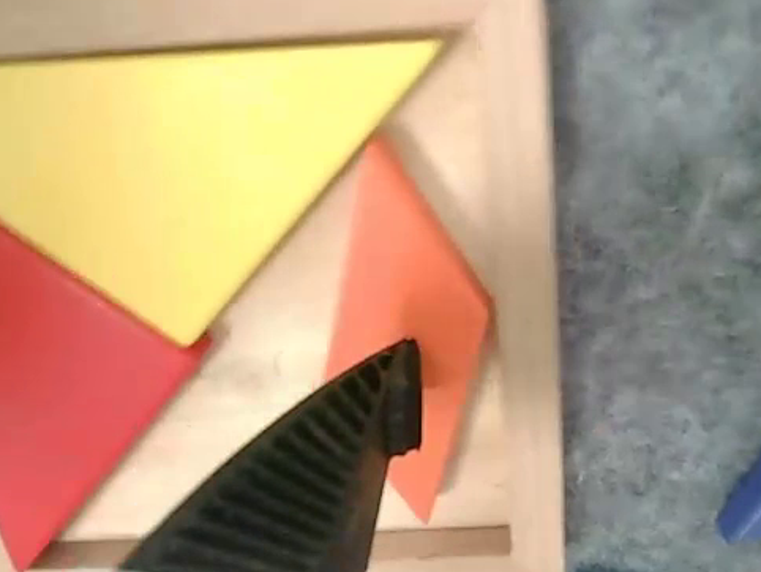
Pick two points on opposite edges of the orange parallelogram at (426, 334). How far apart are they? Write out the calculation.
Physical size ≈ 2.8 cm
Endpoints: (333, 319), (485, 344)
Size in pixels = √((485 − 333)² + (344 − 319)²) = 154 px
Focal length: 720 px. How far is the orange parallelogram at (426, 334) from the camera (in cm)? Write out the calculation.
Distance = focal length × physical size / size in pixels = 720 × 2.8 / 154 = 13.1 cm
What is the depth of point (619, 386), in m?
0.141
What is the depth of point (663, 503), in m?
0.152
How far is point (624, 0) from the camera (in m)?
0.113
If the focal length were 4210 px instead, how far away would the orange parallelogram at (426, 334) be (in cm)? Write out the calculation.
Distance = focal length × physical size / size in pixels = 4210 × 2.8 / 154 = 76.5 cm
